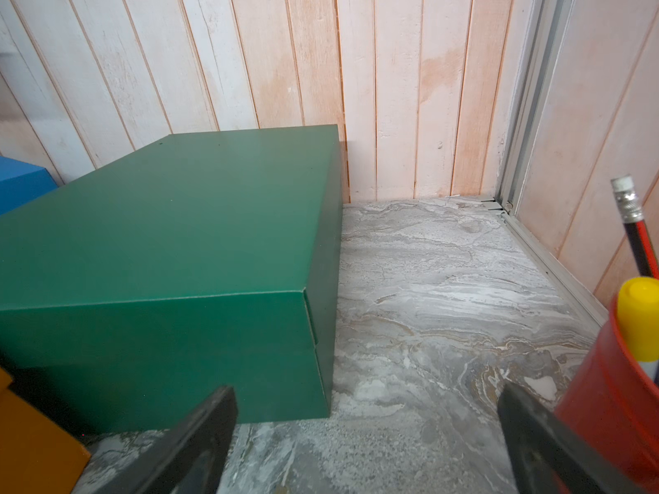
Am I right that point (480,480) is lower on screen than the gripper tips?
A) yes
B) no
A)
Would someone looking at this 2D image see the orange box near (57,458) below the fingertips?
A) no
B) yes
B)
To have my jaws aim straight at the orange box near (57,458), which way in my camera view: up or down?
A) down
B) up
A)
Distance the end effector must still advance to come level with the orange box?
2.9 cm
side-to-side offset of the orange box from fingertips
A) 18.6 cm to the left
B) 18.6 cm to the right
A)
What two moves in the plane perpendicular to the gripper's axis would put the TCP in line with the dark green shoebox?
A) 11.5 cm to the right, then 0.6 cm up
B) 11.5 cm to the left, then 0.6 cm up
B)
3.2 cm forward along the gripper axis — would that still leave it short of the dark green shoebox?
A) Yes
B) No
A)
